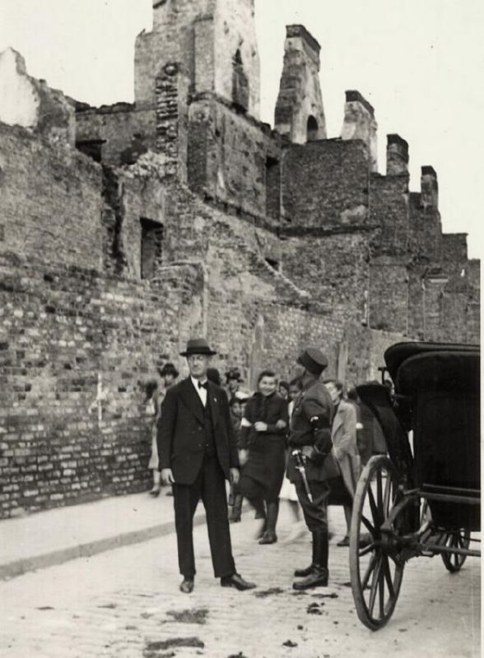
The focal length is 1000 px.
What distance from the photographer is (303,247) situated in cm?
3388

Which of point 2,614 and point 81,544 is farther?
point 81,544

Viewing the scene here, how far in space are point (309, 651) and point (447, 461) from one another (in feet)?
4.72

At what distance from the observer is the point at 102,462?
12156mm

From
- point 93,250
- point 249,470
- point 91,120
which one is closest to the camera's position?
point 249,470

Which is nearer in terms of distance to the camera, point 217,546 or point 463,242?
point 217,546

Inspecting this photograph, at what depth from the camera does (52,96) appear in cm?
2375

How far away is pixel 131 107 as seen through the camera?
31094mm

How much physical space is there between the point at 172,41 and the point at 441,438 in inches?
1100

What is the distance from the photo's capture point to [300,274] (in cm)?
3350

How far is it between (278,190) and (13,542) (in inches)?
1049

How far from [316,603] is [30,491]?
471 cm

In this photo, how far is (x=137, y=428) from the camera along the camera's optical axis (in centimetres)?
1292

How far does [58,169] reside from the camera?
20.1 meters

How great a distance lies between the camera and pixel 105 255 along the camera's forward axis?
2191 cm

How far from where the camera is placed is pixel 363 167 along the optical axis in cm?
3434

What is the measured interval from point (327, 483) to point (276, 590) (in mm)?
1081

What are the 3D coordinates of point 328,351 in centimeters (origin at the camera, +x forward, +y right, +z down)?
(2203, 190, 50)

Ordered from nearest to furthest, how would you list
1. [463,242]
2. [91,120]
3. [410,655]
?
[410,655], [91,120], [463,242]

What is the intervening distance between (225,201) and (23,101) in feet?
29.0

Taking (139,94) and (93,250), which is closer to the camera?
(93,250)

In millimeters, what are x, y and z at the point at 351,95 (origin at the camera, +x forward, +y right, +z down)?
(39844, 4364, -9337)

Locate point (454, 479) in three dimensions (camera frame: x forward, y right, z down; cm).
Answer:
(616, 132, 93)
